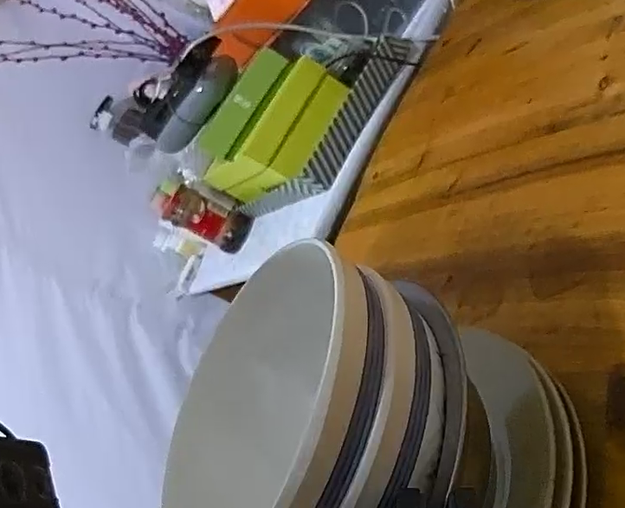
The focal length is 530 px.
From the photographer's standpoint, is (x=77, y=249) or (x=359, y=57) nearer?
(x=359, y=57)

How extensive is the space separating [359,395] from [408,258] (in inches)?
10.06

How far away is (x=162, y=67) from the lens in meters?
1.016

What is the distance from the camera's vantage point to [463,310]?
280 millimetres

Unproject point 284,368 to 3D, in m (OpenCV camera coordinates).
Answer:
(-0.010, 0.039, 0.182)

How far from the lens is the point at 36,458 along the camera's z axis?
0.841 ft

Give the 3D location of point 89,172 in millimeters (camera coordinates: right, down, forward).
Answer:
(-511, -203, 1140)

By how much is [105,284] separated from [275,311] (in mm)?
1061

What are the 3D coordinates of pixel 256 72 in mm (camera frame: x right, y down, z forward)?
(-74, -224, 628)

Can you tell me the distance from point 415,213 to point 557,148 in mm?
129

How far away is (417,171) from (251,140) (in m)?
0.251

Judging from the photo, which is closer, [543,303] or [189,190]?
[543,303]

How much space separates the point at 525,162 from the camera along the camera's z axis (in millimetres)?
301

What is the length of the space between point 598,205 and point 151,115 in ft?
2.009

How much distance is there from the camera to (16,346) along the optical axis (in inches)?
40.83

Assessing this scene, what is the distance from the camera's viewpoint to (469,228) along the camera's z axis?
31.6cm

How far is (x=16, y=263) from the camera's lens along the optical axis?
106.2 cm

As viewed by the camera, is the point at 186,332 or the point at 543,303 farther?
the point at 186,332

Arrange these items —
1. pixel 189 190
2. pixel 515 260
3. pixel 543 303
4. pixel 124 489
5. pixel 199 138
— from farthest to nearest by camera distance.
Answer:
pixel 124 489 > pixel 189 190 > pixel 199 138 > pixel 515 260 > pixel 543 303

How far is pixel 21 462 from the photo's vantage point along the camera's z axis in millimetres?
240

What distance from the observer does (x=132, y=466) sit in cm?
111.3

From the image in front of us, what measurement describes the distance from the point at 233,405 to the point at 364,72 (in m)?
0.513

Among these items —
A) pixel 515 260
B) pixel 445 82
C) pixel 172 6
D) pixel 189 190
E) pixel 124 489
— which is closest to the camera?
pixel 515 260
